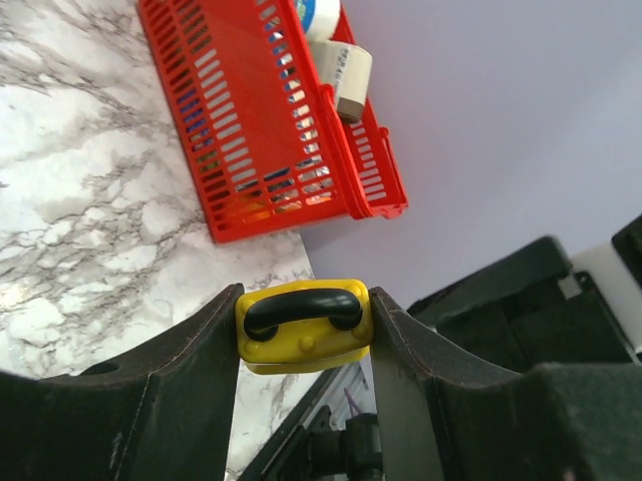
What's the range from the camera to the spot at pixel 394,323? A rough figure will do. Tell me briefly. Its depth is about 10 cm.
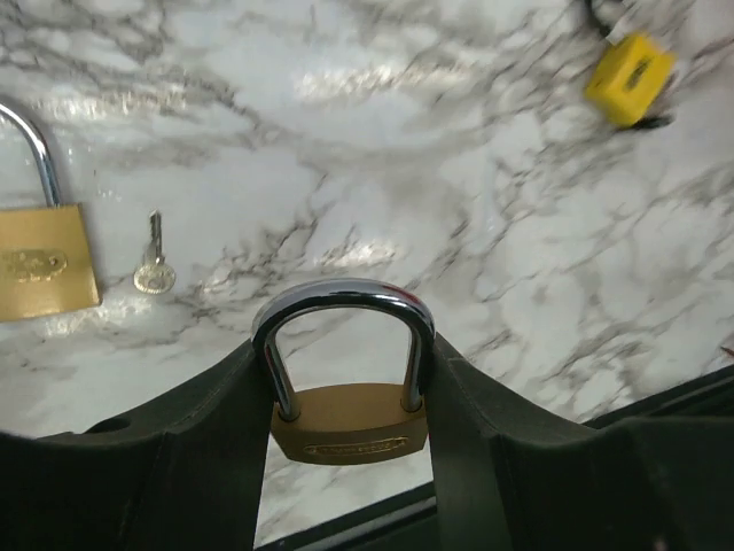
What's the range from the camera to the spot at pixel 229,28? A rough figure will do. Tell me briefly. Its depth is about 22 cm.
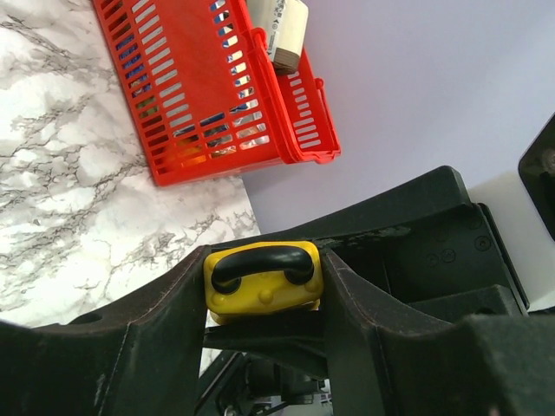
What's the range from the camera to the spot at pixel 297,403? A rough figure will do. Tell me briefly. Its depth is about 52 cm.
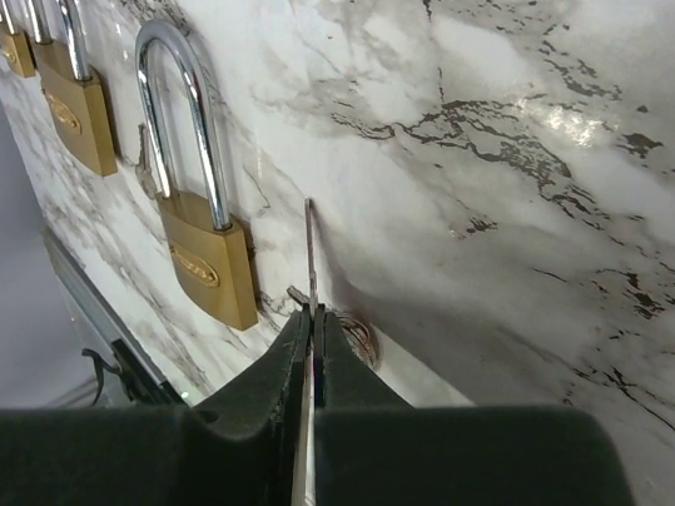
What's the range from the camera to the spot at pixel 377,333? A rough figure will do. Tell me briefly. Its depth is about 15 cm.
